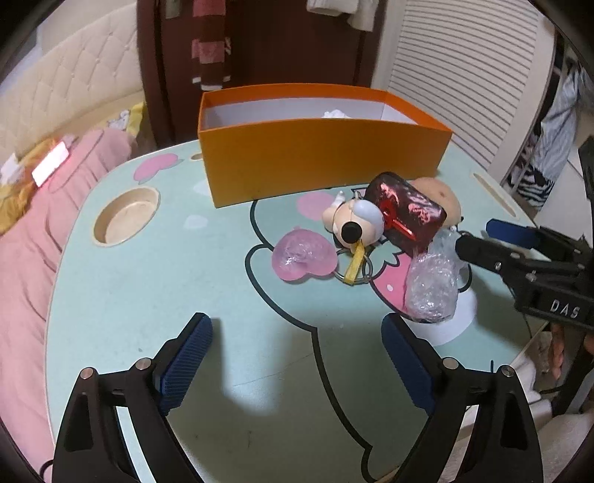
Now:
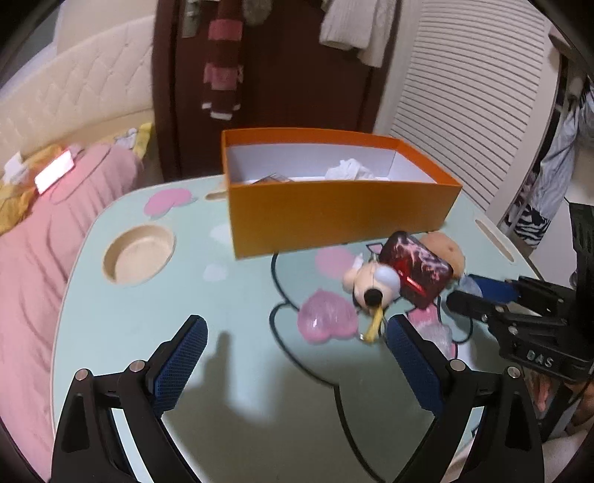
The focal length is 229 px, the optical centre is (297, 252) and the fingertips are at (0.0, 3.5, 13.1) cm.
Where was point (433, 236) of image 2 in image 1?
[424, 181]
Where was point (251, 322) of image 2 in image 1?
[227, 265]
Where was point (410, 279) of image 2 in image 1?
[398, 221]
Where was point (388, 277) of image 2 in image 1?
[368, 212]
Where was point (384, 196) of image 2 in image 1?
[367, 137]
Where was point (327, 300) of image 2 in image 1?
[304, 237]
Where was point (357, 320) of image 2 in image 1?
[337, 259]
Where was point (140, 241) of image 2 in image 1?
[129, 206]
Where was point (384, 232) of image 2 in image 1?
[370, 176]
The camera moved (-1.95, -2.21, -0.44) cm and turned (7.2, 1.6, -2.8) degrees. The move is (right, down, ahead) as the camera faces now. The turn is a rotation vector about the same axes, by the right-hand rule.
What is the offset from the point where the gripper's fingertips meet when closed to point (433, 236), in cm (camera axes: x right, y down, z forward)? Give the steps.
Match in image 1: (424, 181)
Lens distortion: too large to triangulate
Depth ≈ 18.3 cm
Right of the camera ≈ 12.4 cm
Down from the camera ≈ -1.5 cm
From the fingertips = (right, down, depth) - fingertips = (12.4, -1.5, 18.3) - (0.0, 3.5, 13.1) = (12.4, -5.0, 5.2) cm
Between the fingers? no
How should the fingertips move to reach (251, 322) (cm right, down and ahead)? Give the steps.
Match in image 1: (227, 265)
Lens distortion: small
With the camera's turn undone = (227, 265) rotated by (-7.2, -1.6, 2.8) degrees = (218, 291)
Parallax in x = 218 - 251 = -33 px
Pixels from centre = 218 - 297 = -79 px
Depth = (focal length · move right - pixels from centre · move ahead) / parallax = (229 · (-1.95) - (-79) · (-0.44)) / (-33) = (-446.55 - 34.76) / (-33) = -481.31 / (-33) = 14.6 cm
Right of the camera ≈ -3.1 cm
Down from the camera ≈ 4.7 cm
From the fingertips = (right, down, depth) - fingertips = (-3.1, 4.7, 14.6) - (0.0, 3.5, 13.1) = (-3.1, 1.2, 1.5) cm
Between the fingers? maybe
